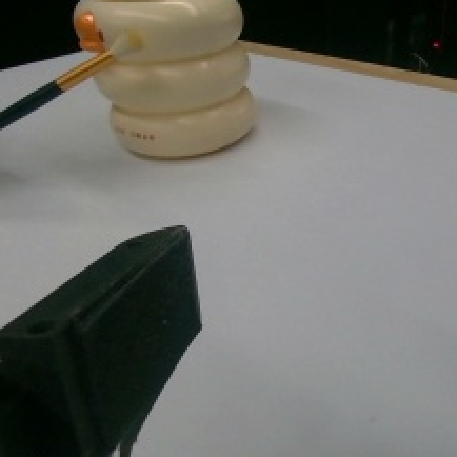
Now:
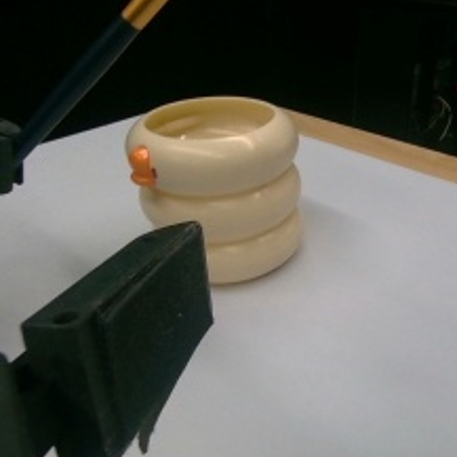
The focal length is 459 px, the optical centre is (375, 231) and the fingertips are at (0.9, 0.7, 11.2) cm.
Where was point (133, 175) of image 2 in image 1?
[82, 41]
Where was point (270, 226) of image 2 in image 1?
[220, 100]
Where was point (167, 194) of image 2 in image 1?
[116, 63]
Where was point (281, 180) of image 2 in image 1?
[227, 53]
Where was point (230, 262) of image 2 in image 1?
[182, 134]
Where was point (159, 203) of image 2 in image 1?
[109, 73]
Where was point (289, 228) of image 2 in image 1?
[241, 107]
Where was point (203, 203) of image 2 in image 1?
[150, 69]
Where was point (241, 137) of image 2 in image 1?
[183, 2]
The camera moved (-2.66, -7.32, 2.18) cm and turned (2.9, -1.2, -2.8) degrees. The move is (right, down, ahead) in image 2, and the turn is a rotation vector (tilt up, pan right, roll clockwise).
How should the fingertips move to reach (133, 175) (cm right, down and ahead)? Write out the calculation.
Same point in image 1: (82, 41)
Lens distortion: small
With the camera's turn undone = (82, 41) rotated by (-2.9, 1.2, 2.8) degrees = (110, 57)
Shift in y = 57 - 175 = -118 px
Pixels from centre = 57 - 231 = -174 px
Depth = (focal length × move down - pixels from centre × move ahead) / shift = (459 × (-7.32) - (-174) × 2.18) / (-118) = (-3359.88 - (-379.32)) / (-118) = -2980.56 / (-118) = 25.3 cm
Right of the camera = (x - centre x) × depth / focal length = (133 - 375) × 25.3 / 459 = -13.3 cm
Down from the camera = (y - centre y) × depth / focal length = (175 - 231) × 25.3 / 459 = -3.1 cm
From the fingertips = (right, down, depth) - fingertips = (-13.3, -3.1, 25.3) - (0.9, 0.7, 11.2) = (-14.2, -3.8, 14.1) cm
Between the fingers? no
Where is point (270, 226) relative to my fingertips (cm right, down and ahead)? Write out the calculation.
Same point in image 1: (220, 100)
Lens distortion: small
With the camera's turn undone = (220, 100) rotated by (-2.9, 1.2, 2.8) degrees = (238, 119)
Shift in y = 119 - 226 = -107 px
Pixels from centre = 119 - 231 = -112 px
Depth = (focal length × move down - pixels from centre × move ahead) / shift = (459 × (-7.32) - (-112) × 2.18) / (-107) = (-3359.88 - (-244.16)) / (-107) = -3115.72 / (-107) = 29.1 cm
Right of the camera = (x - centre x) × depth / focal length = (270 - 375) × 29.1 / 459 = -6.7 cm
Down from the camera = (y - centre y) × depth / focal length = (226 - 231) × 29.1 / 459 = -0.3 cm
From the fingertips = (right, down, depth) - fingertips = (-6.7, -0.3, 29.1) - (0.9, 0.7, 11.2) = (-7.6, -1.0, 17.9) cm
Between the fingers? no
